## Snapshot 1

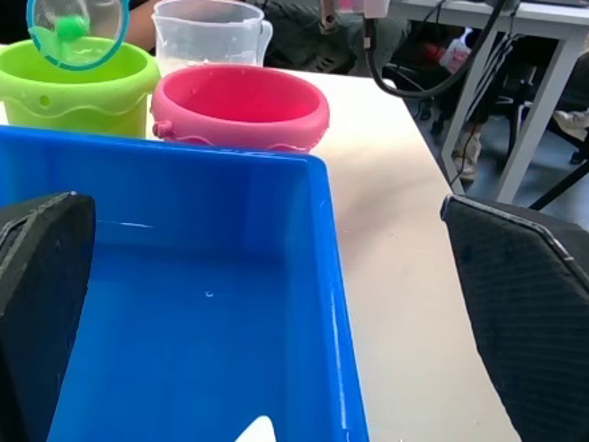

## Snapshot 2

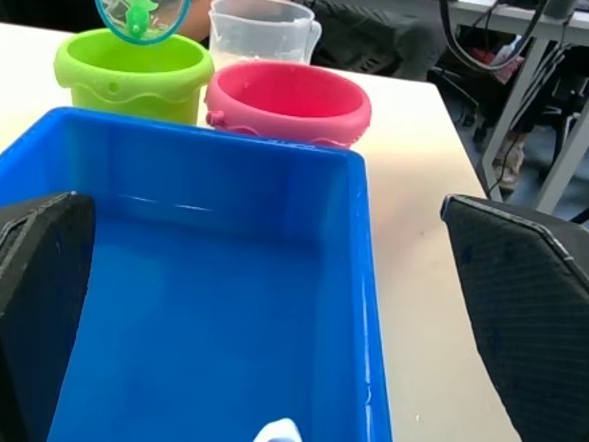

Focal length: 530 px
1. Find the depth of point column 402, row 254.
38.0 cm
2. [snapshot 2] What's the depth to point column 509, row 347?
8.0 cm
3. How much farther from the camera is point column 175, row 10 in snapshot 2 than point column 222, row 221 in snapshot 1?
7.3 cm
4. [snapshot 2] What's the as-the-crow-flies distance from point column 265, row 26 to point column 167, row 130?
17.2 cm
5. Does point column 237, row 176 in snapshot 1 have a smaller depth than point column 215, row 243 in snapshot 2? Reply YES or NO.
YES
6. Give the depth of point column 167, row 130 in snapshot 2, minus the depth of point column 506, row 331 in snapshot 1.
23.2 cm
